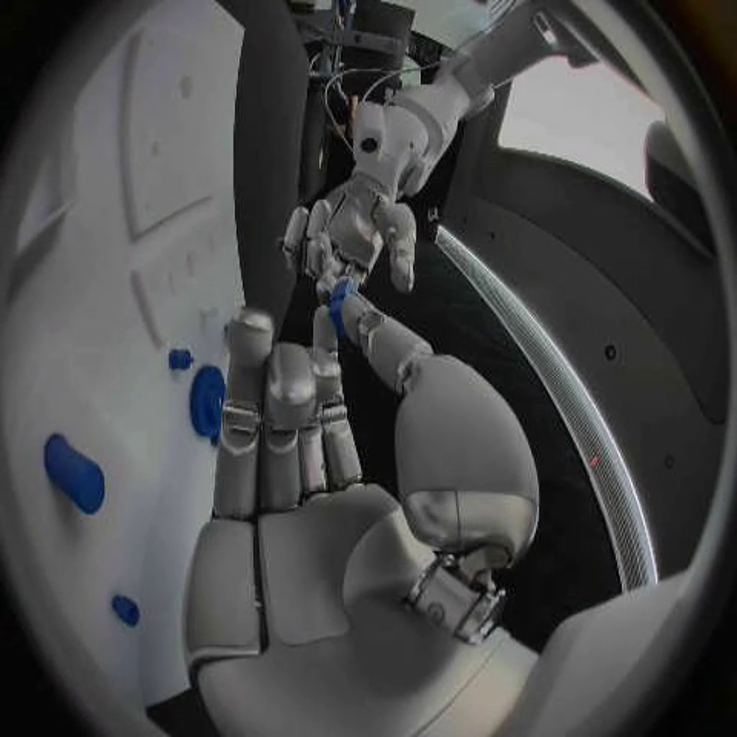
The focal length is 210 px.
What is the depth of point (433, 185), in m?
2.245
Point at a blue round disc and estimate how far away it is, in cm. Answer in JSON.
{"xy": [208, 403], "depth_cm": 17.3}
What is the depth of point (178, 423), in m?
0.141
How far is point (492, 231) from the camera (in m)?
1.677
